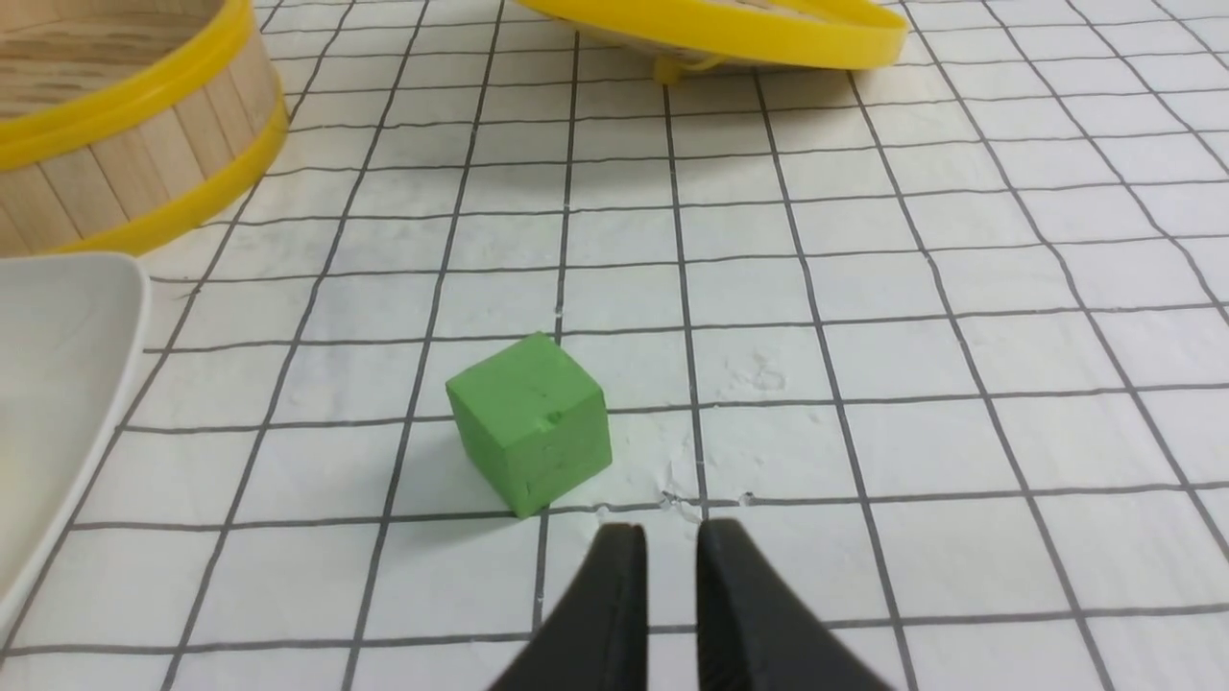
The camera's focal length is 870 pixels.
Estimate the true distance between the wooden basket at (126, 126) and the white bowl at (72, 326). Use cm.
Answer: Just about 8.2 cm.
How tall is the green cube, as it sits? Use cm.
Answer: Its top is 3.6 cm up.
